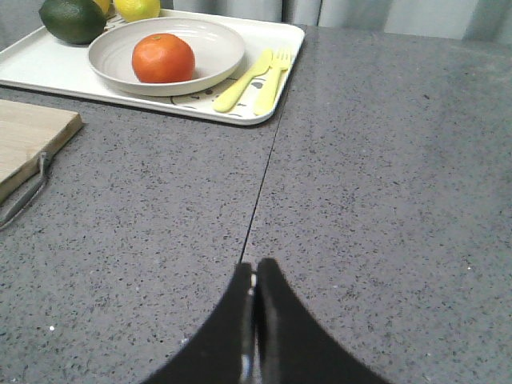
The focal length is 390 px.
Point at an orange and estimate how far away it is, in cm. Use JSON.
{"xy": [162, 58], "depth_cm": 44.2}
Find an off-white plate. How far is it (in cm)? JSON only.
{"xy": [218, 46], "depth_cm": 58.2}
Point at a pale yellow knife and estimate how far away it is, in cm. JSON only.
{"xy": [230, 96], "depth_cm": 47.0}
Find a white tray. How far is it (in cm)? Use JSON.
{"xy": [40, 63], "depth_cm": 53.4}
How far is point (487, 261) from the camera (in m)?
0.311
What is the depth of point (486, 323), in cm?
27.3
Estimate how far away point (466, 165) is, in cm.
39.7
